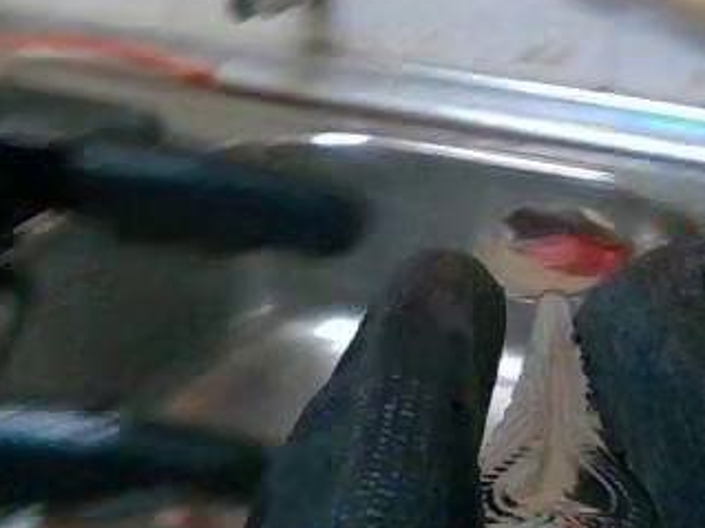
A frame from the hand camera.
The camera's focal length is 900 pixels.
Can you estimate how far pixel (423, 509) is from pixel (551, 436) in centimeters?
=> ~2.9 centimeters.
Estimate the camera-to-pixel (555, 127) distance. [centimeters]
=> ~57.4 centimeters.
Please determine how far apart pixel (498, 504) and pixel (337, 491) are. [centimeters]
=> ~2.4 centimeters.
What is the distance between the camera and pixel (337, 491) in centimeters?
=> ~6.4 centimeters.
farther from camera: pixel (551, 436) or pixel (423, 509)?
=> Pixel (551, 436).
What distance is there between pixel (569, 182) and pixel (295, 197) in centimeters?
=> ~34.7 centimeters.
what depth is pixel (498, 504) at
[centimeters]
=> ~8.2 centimeters.
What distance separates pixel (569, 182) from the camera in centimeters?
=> ~52.3 centimeters.
